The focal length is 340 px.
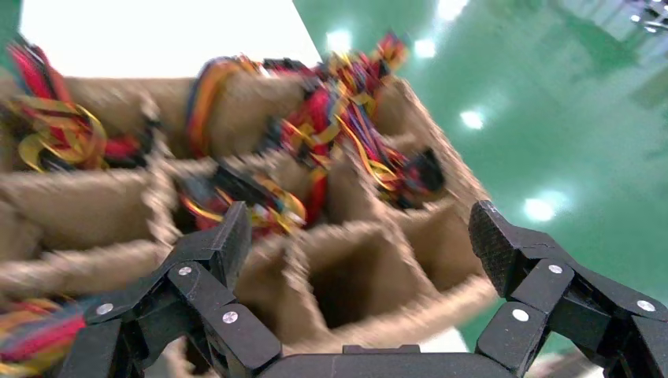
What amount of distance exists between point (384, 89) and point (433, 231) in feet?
0.602

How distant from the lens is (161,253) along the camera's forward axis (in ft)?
0.773

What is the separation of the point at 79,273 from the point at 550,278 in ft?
0.873

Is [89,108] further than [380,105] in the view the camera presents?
No

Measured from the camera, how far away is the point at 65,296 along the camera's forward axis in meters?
0.242

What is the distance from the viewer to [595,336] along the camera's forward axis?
94 millimetres

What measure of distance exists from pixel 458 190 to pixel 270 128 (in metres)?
0.213

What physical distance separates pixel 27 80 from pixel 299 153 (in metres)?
0.208

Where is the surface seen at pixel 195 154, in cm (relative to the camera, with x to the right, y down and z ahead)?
(-14.8, -4.0, 36.1)

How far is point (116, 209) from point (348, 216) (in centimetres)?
21.5

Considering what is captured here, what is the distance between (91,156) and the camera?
11.69 inches

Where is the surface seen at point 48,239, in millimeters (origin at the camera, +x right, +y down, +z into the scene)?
(-239, 39, 282)

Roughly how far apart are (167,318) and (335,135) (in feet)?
0.793

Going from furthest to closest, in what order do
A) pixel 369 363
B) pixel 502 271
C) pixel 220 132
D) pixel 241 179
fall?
1. pixel 220 132
2. pixel 241 179
3. pixel 502 271
4. pixel 369 363

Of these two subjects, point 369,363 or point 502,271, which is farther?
point 502,271

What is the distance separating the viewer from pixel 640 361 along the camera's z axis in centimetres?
7.9

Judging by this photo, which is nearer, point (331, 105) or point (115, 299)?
point (115, 299)

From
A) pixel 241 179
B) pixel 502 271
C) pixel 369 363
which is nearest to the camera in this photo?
pixel 369 363

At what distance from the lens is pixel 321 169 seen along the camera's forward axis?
33.9 cm

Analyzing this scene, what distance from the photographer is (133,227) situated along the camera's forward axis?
1.001 ft

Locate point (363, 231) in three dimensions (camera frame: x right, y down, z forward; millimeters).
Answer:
(26, 37, 323)

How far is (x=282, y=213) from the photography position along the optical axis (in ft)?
0.918

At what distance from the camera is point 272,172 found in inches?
12.33
